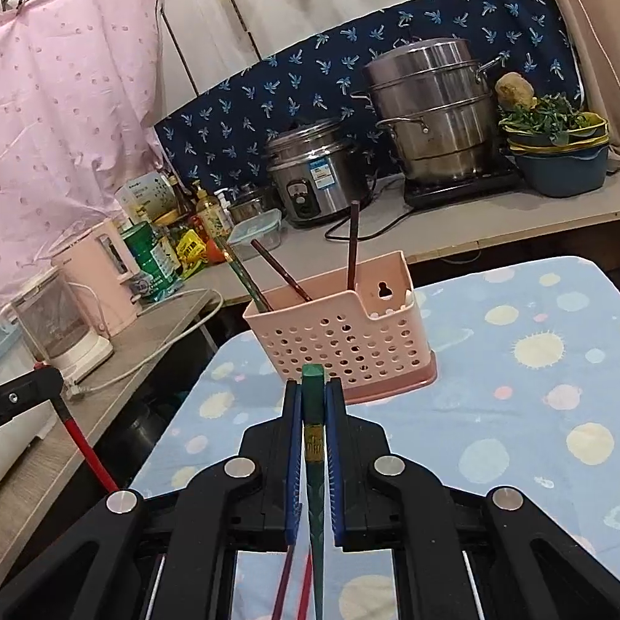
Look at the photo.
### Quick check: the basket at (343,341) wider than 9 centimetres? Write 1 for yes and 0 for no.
1

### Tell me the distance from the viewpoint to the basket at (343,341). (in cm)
41.1

